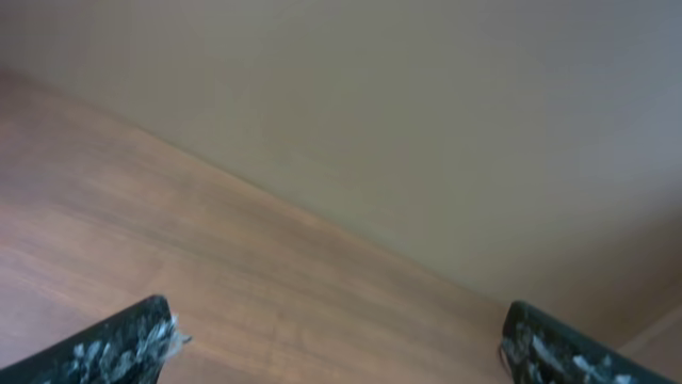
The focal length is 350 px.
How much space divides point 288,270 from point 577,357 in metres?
0.500

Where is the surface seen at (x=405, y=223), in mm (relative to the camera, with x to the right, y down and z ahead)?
(139, 66, 757)

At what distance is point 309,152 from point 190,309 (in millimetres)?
371

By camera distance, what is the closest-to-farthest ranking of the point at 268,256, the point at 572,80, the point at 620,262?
the point at 268,256 < the point at 572,80 < the point at 620,262

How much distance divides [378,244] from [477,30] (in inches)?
18.05

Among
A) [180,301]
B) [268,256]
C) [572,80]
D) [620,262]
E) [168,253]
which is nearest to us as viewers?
[180,301]

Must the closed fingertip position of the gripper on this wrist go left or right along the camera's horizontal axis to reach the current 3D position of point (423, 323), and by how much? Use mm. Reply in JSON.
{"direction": "right", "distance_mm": 147}

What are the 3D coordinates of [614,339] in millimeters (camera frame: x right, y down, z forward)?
(752, 404, 943)

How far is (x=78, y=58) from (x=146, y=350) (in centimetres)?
70.1

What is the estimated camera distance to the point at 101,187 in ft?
1.559

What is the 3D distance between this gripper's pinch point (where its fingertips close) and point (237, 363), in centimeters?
33.7

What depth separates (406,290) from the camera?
67.5 centimetres

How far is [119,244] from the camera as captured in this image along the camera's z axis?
1.366ft

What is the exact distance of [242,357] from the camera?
383 millimetres

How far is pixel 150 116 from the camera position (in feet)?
2.095

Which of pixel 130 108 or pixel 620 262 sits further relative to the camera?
pixel 620 262

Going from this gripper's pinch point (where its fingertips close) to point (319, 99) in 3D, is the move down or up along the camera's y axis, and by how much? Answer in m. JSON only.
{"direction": "up", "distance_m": 0.204}

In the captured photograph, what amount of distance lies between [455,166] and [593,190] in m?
0.309

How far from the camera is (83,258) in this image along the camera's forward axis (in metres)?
0.378

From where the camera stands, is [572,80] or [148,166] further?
[572,80]

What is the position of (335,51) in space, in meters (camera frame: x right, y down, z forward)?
(-0.011, -0.244, 0.596)

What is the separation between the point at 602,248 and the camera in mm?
797

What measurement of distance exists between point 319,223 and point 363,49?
340mm

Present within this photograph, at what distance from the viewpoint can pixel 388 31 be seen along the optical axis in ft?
1.909

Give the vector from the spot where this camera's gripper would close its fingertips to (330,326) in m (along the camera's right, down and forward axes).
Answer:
(-0.015, 0.157, 0.397)

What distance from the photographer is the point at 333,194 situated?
722mm

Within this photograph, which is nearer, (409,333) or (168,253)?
(168,253)
